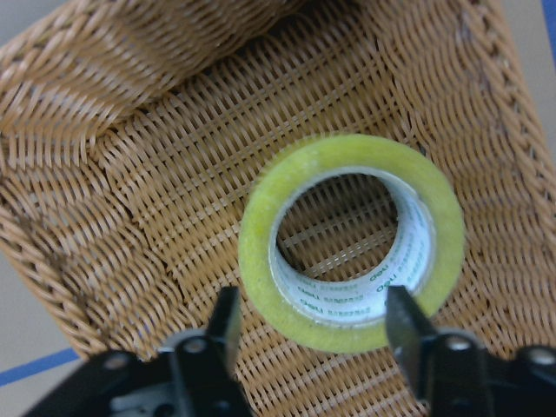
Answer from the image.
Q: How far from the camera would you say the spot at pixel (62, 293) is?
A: 19.8 cm
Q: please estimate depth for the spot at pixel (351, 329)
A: 21.5 cm
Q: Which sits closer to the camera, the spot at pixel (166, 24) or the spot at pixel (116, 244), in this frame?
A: the spot at pixel (166, 24)
